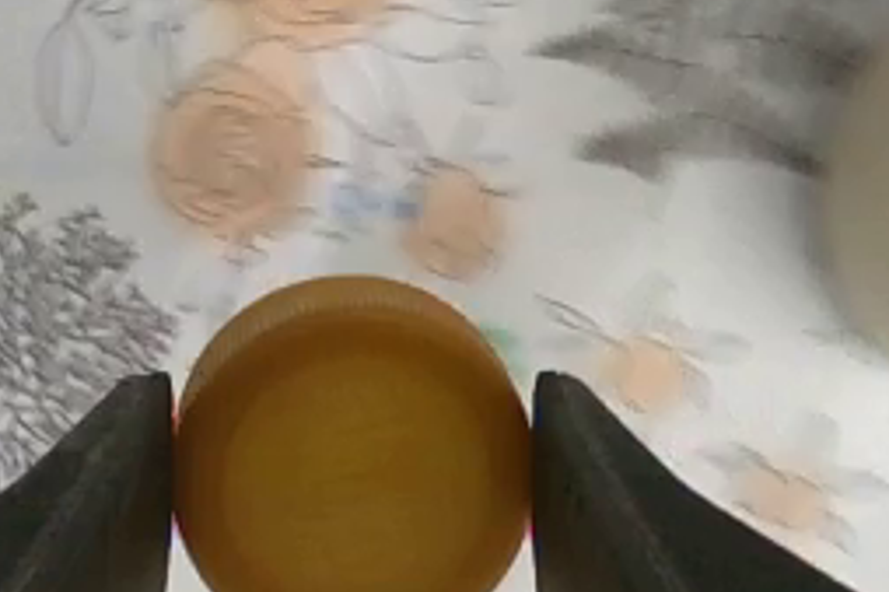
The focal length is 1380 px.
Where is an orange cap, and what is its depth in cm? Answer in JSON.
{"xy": [355, 436], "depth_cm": 13.9}
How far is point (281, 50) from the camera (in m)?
0.233
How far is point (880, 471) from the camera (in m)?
0.250
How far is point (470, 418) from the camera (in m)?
0.128
